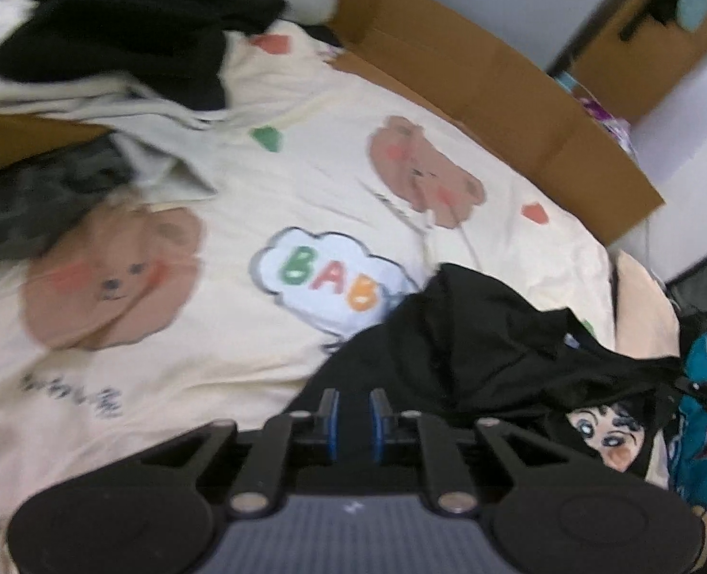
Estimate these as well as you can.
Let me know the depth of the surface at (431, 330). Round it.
Roughly 33 centimeters from the viewpoint.
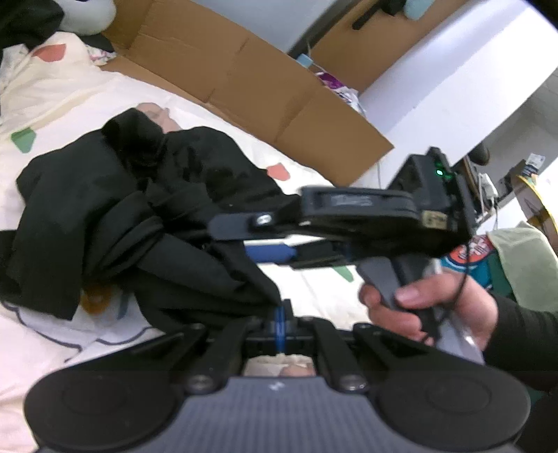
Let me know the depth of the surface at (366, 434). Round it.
Roughly 4 centimeters from the viewpoint.
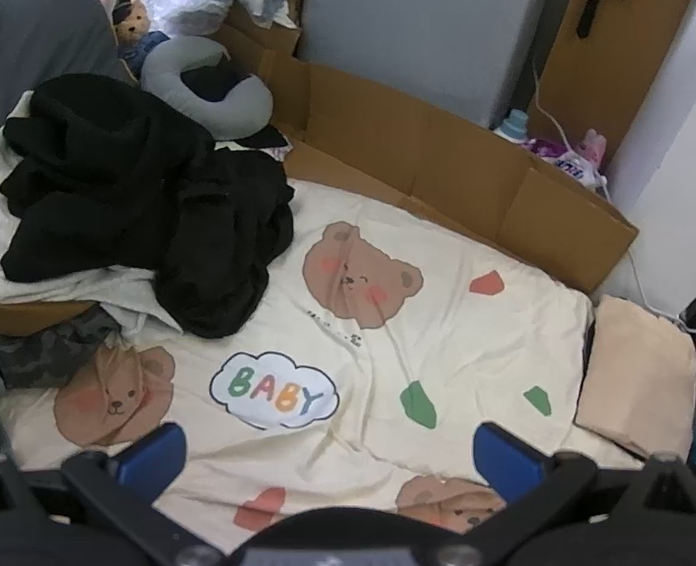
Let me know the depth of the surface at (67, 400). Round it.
Roughly 53 centimeters from the viewpoint.
